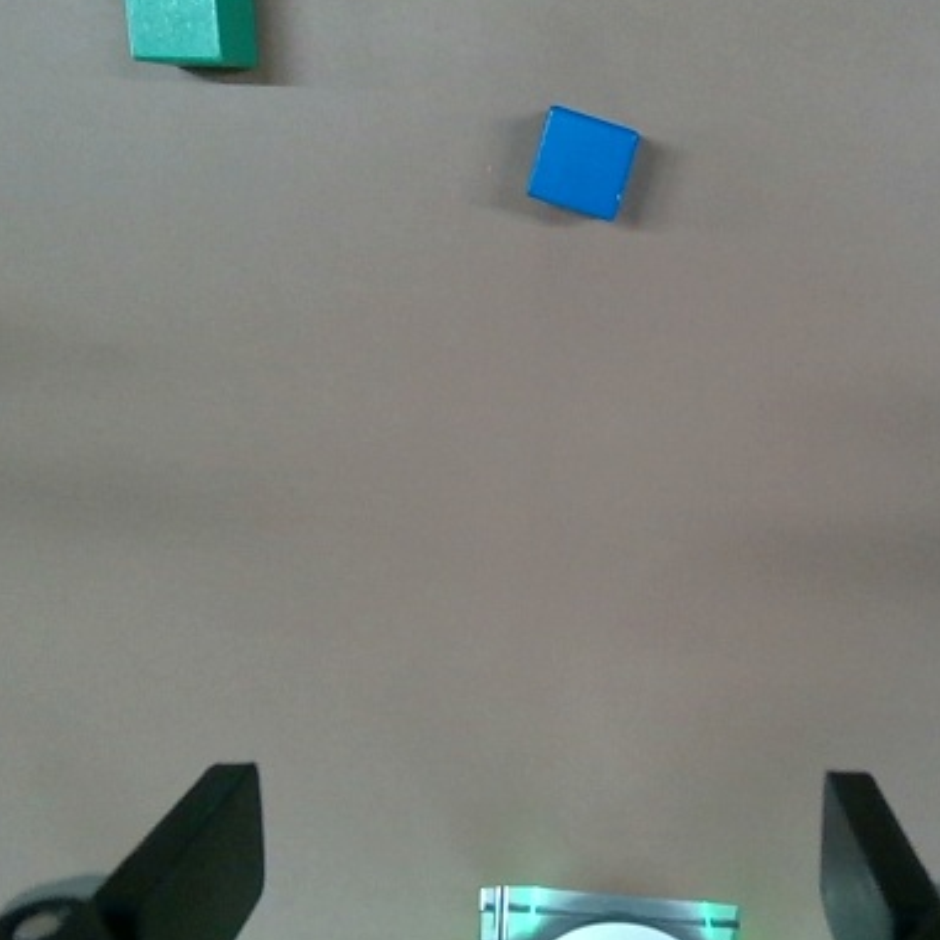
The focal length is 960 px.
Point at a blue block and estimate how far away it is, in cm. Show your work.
Position in the image: (583, 164)
Opposite edges: (538, 150), (628, 177)
Apparent span = sqrt((628 - 538)^2 + (177 - 150)^2) = 94 px
Real span: about 5.0 cm
Distance = focal length * real span / apparent span = 960 * 5.0 / 94 = 51.1 cm
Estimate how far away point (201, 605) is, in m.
0.650
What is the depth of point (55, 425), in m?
0.613
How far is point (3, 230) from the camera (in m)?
0.576
